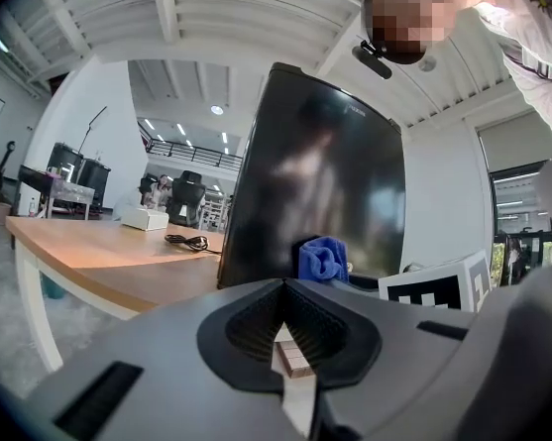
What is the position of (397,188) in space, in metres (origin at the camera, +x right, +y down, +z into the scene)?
(0.308, -0.075, 0.307)

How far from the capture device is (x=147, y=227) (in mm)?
555

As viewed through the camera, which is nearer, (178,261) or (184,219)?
(178,261)

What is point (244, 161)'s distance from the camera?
0.225 m

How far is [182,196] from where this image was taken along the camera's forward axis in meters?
1.988

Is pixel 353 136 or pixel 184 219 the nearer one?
pixel 353 136

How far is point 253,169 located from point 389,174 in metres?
0.323

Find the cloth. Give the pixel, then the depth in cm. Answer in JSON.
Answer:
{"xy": [323, 257], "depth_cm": 21.5}

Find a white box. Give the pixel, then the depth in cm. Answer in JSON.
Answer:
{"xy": [146, 218], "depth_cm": 54.9}

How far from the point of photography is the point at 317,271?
0.211 metres

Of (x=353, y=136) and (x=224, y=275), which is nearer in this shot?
(x=224, y=275)

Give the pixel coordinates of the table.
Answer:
[117, 253]

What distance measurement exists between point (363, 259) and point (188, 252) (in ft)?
1.627

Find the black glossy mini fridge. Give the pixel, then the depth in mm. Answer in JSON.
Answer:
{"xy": [314, 183], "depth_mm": 247}

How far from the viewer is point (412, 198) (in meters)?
1.890

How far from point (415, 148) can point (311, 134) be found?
3011 mm

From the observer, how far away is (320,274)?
0.688ft

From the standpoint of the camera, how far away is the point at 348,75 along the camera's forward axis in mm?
1328

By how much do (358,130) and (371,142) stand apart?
1.72 inches

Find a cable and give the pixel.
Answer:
(188, 243)

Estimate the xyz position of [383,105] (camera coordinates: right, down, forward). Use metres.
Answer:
(1.671, -1.771, 1.614)

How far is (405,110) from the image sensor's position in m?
1.523
